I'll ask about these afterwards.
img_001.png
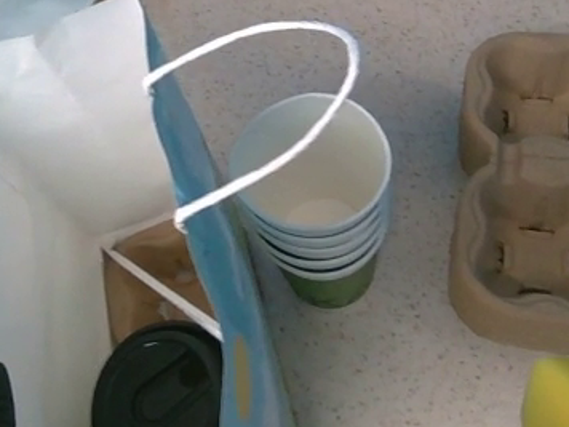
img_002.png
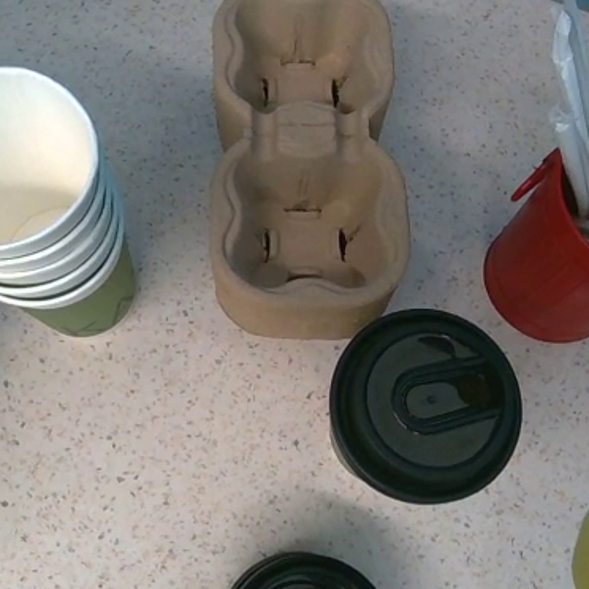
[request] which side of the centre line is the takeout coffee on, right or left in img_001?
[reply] Left
